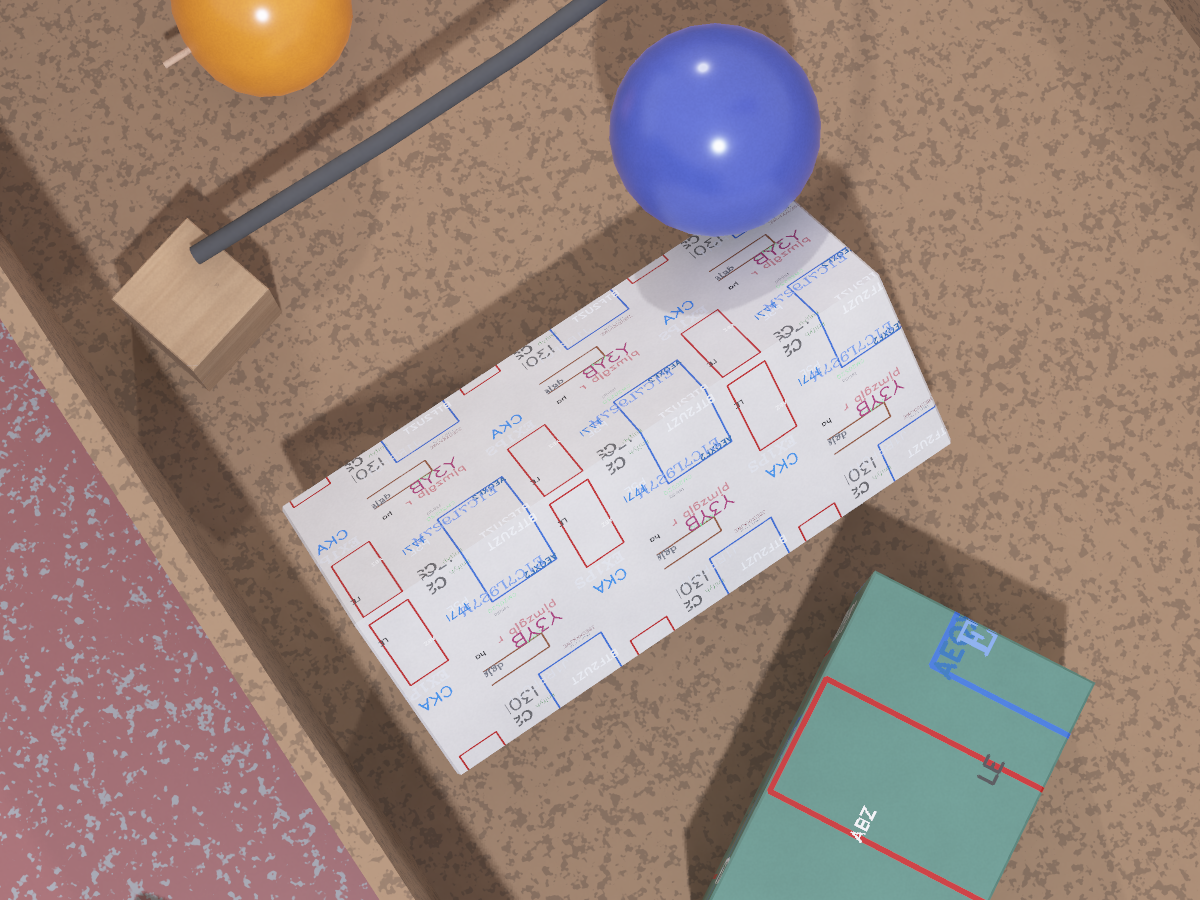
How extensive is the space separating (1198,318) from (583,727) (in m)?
0.254

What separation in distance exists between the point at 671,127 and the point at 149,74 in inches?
8.62

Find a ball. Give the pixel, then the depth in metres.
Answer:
(715, 130), 0.789 metres

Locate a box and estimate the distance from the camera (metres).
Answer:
(620,476), 0.792 metres

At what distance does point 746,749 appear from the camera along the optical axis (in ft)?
2.864

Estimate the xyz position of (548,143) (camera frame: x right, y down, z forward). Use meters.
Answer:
(-0.018, -0.107, 0.908)

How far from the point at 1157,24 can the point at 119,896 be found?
0.467m

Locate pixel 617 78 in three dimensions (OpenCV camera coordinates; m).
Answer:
(0.006, -0.130, 0.912)

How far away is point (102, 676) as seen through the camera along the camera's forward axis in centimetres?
88.1

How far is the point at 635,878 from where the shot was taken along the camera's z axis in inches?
34.09

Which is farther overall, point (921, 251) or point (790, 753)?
point (921, 251)

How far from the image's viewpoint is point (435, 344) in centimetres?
89.7

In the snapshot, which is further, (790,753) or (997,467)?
(997,467)

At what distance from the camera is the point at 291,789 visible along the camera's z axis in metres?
0.874

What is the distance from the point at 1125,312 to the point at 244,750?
0.336 meters

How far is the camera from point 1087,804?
0.870 metres

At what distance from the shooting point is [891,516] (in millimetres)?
886

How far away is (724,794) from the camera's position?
0.871 meters
